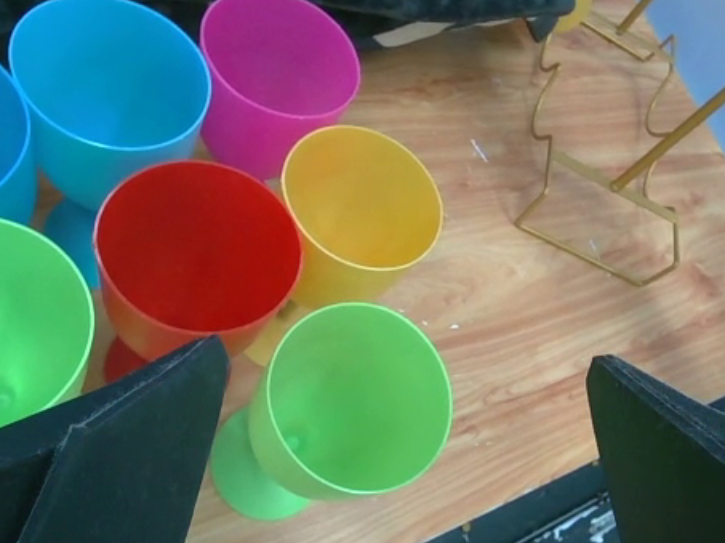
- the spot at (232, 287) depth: 34 cm
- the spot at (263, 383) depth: 26 cm
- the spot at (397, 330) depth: 29 cm
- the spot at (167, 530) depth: 12 cm
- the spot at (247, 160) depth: 35 cm
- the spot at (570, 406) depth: 50 cm
